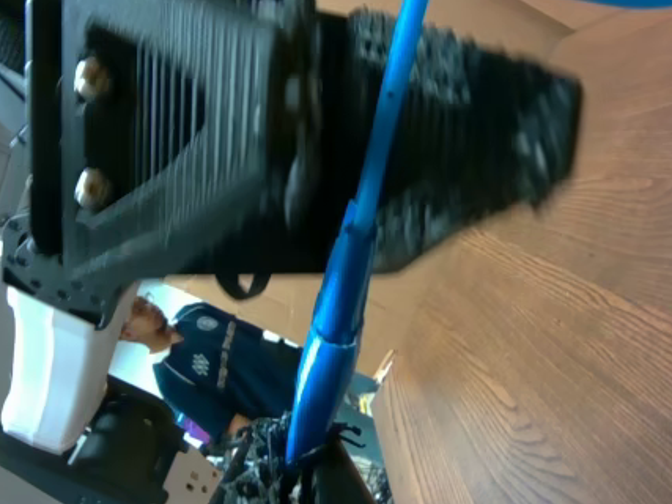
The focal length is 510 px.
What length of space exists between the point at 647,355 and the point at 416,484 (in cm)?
39.3

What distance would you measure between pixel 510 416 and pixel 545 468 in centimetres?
9.2

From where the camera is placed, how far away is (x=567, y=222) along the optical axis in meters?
0.66

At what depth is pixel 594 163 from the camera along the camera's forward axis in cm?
65.8

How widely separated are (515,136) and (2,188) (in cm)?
416.6

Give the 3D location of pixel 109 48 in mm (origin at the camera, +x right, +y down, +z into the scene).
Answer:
(-43, -38, 93)

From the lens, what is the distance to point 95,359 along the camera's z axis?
11.11 inches

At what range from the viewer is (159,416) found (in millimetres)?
429

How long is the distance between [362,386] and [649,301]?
2.280 feet

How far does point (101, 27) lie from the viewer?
9.3 centimetres

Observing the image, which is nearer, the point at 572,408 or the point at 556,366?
the point at 572,408

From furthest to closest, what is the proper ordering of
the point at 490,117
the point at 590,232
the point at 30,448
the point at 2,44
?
the point at 590,232, the point at 30,448, the point at 2,44, the point at 490,117

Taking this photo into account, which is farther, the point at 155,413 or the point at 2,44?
the point at 155,413

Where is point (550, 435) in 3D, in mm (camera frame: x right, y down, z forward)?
(211, 181, 512)

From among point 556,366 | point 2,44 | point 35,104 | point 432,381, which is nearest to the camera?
point 35,104

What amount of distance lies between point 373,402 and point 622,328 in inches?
24.06

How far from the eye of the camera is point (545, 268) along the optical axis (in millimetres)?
654

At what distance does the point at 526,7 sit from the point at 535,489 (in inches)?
27.29

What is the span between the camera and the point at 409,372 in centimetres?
91.4

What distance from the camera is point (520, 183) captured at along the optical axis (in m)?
0.08

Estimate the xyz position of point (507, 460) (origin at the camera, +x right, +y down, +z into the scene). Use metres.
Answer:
(0.184, 0.225, 0.555)

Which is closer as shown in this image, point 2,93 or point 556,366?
point 2,93

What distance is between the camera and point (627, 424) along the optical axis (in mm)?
433
